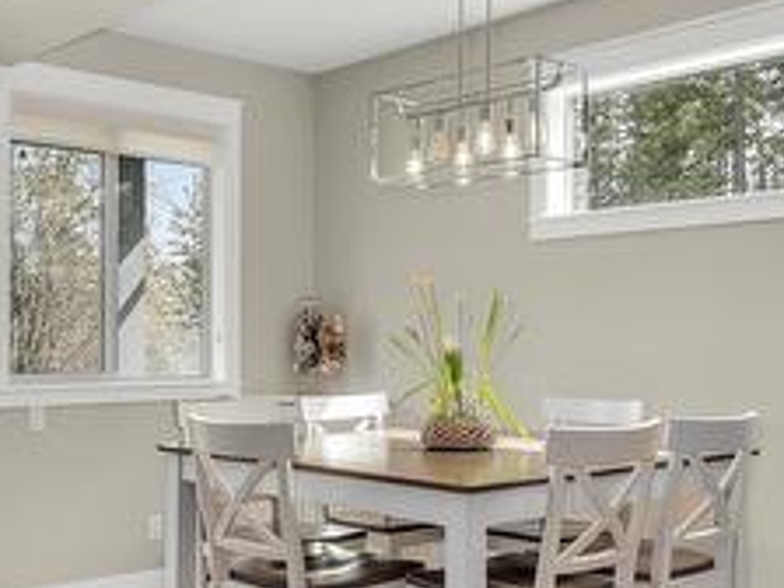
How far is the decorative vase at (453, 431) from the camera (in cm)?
331.4
